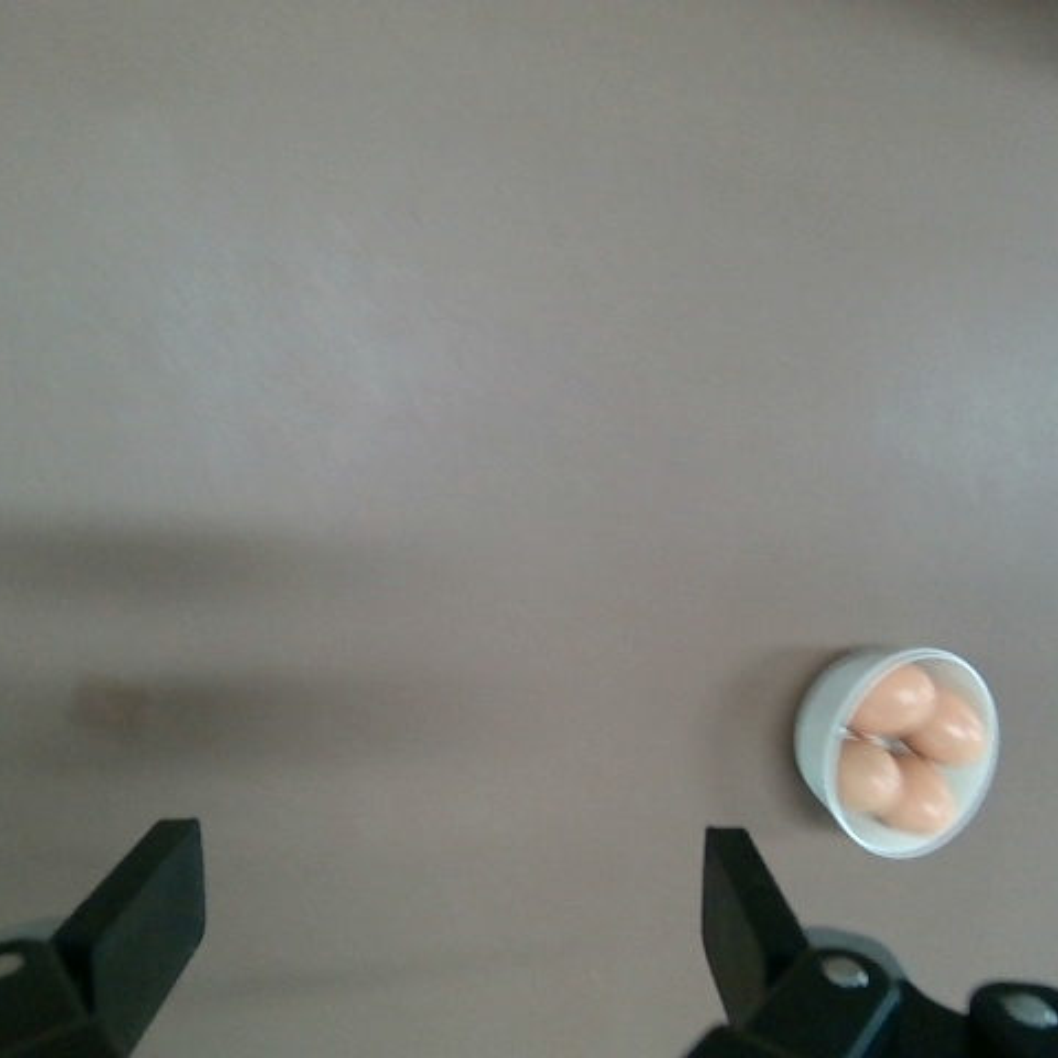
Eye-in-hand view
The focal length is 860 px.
The width across the egg near (900, 704) works out to 47 millimetres.
The photo places the egg near (900, 704) at a depth of 469 millimetres.
The white bowl has a depth from the camera of 475 millimetres.
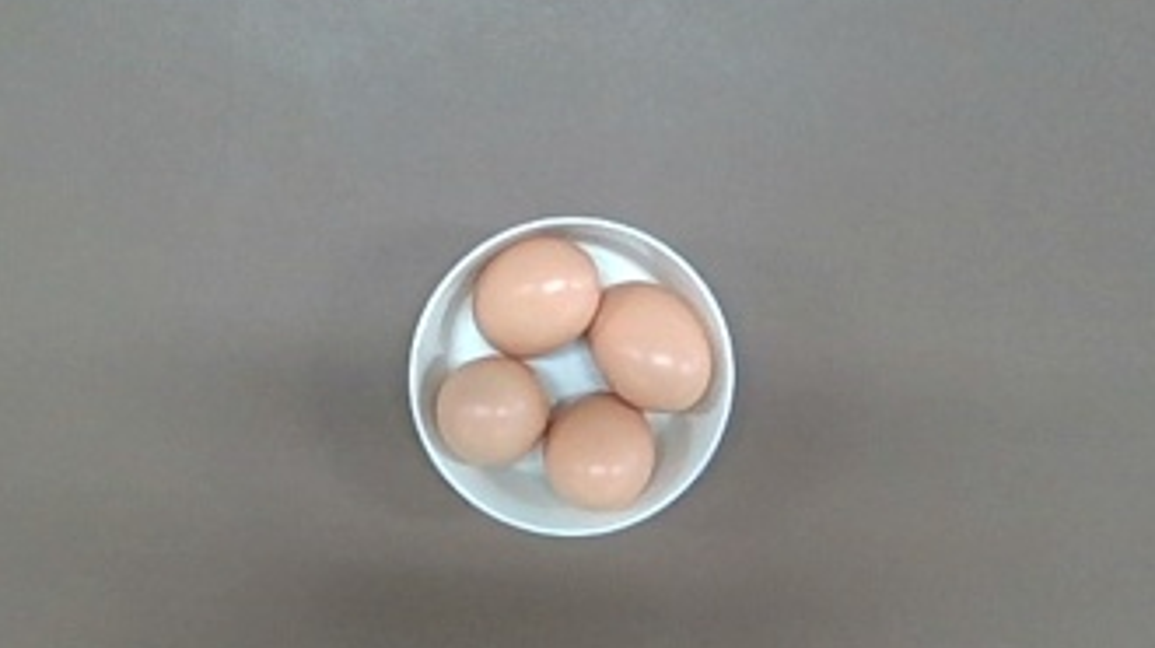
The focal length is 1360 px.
The width across the white bowl works out to 121 millimetres.
The photo places the egg near (540, 285) at a depth of 490 millimetres.
The white bowl has a depth from the camera of 514 millimetres.
